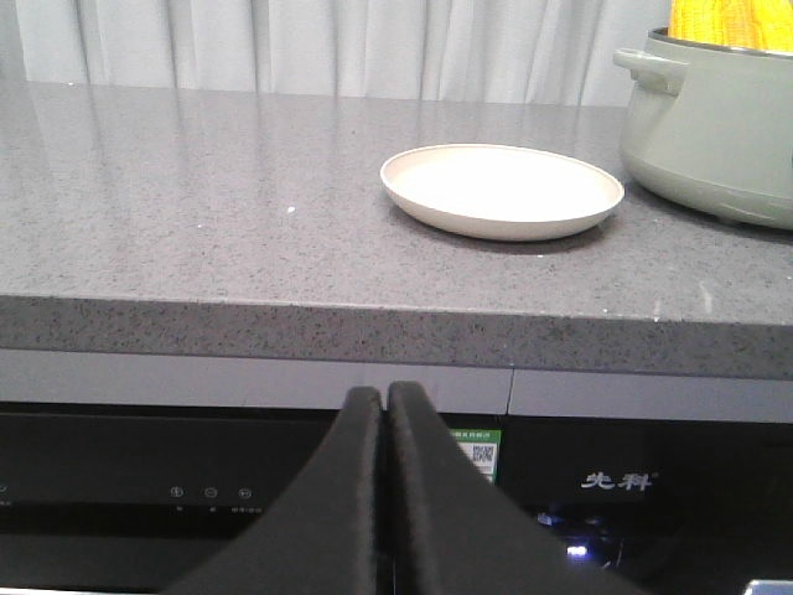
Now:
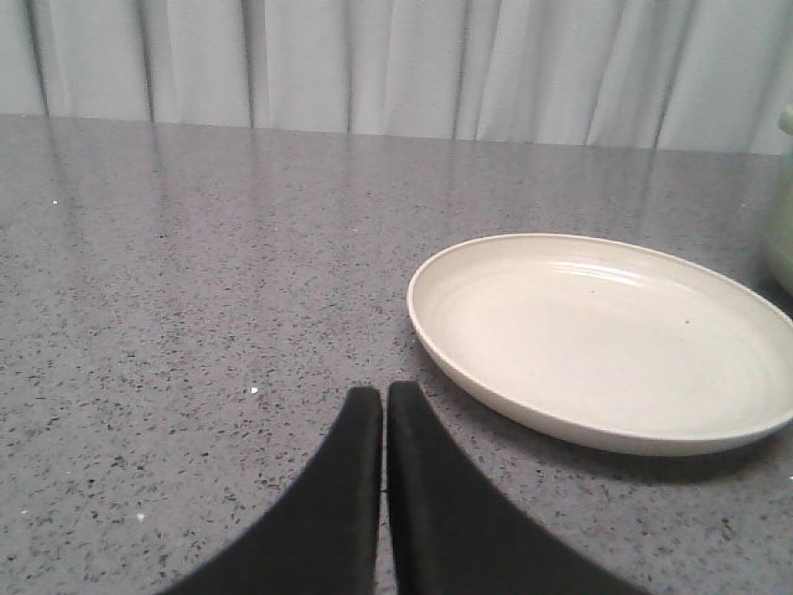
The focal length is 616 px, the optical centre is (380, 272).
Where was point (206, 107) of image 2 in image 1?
[220, 76]
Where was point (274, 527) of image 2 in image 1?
on the gripper
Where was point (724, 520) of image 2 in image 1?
[552, 265]
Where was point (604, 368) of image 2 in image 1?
[501, 211]
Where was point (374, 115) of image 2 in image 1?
[356, 82]
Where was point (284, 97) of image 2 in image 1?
[283, 67]
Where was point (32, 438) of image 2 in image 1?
[162, 238]
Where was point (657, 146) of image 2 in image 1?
[580, 104]
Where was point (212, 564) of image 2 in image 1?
on the gripper
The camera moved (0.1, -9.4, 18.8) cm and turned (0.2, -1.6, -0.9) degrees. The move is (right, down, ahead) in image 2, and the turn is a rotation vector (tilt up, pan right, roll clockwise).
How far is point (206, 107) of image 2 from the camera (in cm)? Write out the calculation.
Match in image 1: (220, 76)
Lens distortion: small
Corrected for the turn = (220, 76) rotated by (-0.2, 1.6, 0.9) degrees = (241, 77)
Disparity in x = 241 − 206 = 35 px
Pixels from centre = 241 − 380 = -139 px
Depth = (focal length × move right − pixels from centre × move ahead) ÷ disparity = (616 × 0.1 − (-139) × 18.8) ÷ 35 = (61.6 − (-2613.2)) ÷ 35 = 2674.8 ÷ 35 = 76.4 cm
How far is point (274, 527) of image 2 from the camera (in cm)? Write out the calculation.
Match in image 1: it moves with the camera, so can't triangulate
Estimated depth ≈ 7.3 cm
